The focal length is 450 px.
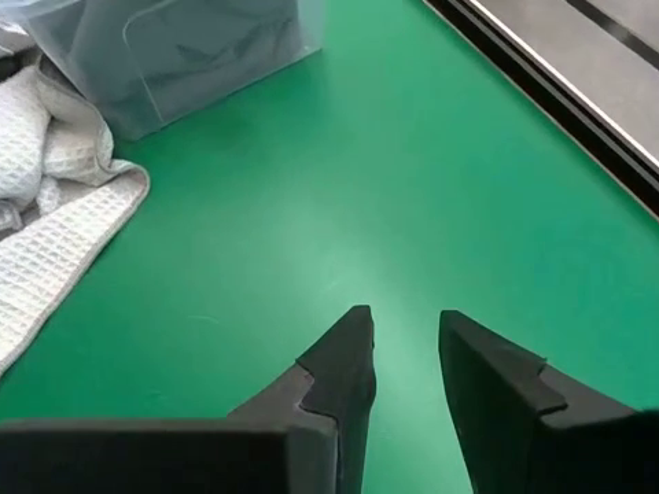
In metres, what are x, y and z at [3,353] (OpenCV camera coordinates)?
(-0.226, 0.074, 0.320)

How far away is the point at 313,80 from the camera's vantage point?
0.44 metres

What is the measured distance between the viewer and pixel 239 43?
1.265 ft

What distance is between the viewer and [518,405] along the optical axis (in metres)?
0.06

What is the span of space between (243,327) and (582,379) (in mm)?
247

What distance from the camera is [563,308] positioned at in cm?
32.5

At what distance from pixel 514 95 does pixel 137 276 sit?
380 millimetres

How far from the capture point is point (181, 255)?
36.1cm

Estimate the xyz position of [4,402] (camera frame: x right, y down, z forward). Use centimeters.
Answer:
(-22.2, 10.7, 31.5)

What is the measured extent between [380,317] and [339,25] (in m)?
0.33

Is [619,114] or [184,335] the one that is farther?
[619,114]

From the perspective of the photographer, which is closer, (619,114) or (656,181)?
(656,181)

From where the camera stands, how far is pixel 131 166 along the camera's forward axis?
0.37m

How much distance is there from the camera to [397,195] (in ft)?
1.24

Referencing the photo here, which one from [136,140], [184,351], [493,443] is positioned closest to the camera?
[493,443]

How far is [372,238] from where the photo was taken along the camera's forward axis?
0.36 metres

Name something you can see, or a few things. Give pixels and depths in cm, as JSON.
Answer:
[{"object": "black frame rail", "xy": [633, 151], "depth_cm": 36.9}]

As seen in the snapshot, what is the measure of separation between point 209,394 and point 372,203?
7.65 inches
